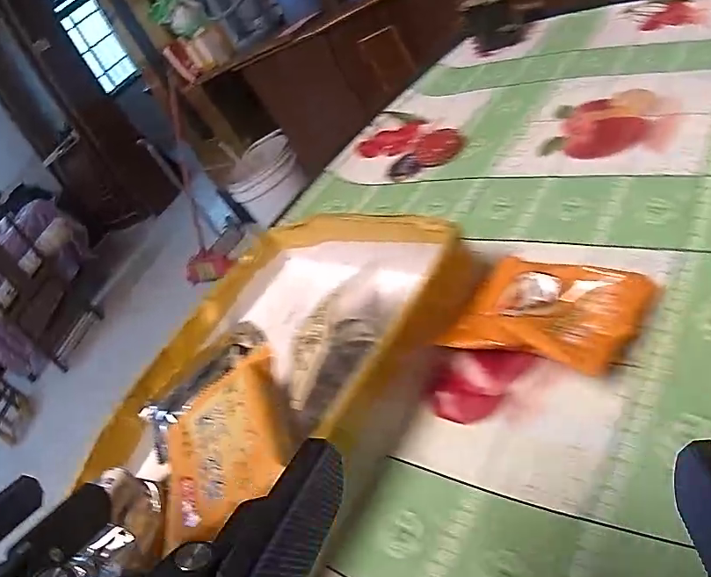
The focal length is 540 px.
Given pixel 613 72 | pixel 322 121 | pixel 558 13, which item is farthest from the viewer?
pixel 322 121

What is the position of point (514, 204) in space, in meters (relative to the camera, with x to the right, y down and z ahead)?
(0.094, -0.051, 0.312)

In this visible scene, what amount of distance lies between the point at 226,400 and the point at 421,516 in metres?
0.115

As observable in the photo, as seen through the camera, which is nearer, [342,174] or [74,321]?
[342,174]

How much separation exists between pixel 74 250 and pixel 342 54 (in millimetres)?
2498

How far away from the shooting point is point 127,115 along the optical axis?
3.660 metres

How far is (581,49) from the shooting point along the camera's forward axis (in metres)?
0.421

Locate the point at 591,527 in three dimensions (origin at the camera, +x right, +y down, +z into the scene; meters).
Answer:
(0.078, 0.084, 0.162)

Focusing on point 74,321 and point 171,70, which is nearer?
point 171,70

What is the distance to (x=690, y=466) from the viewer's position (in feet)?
0.290

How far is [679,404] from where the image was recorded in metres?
0.172

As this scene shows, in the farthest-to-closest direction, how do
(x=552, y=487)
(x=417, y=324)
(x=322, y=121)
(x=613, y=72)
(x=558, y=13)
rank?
(x=322, y=121) > (x=558, y=13) > (x=613, y=72) > (x=417, y=324) > (x=552, y=487)

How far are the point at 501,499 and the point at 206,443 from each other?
143 millimetres

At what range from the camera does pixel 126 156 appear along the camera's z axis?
354.9cm

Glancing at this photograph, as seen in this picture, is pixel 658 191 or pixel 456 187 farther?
pixel 456 187

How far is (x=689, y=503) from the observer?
0.087 metres

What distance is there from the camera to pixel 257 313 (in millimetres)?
380

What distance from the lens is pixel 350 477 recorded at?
0.710 feet

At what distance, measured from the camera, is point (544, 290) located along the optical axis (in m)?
0.231

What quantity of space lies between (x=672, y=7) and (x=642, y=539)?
48.2 cm

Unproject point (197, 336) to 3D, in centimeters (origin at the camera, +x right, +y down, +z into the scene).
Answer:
(-11.0, 3.2, 36.2)

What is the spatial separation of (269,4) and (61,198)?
3431mm

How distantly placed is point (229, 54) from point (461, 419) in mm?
1816
